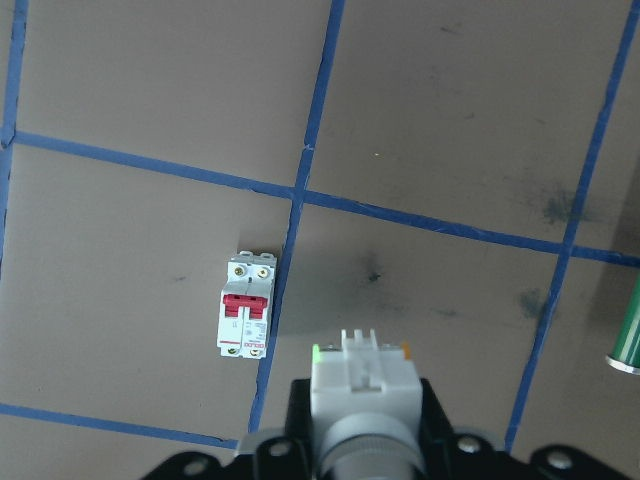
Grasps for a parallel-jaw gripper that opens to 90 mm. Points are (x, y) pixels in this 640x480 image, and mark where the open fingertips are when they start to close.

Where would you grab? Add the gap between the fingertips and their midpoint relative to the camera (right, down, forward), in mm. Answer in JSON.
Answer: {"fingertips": [[211, 295], [284, 302]], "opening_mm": 56, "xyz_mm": [-60, 49, 361]}

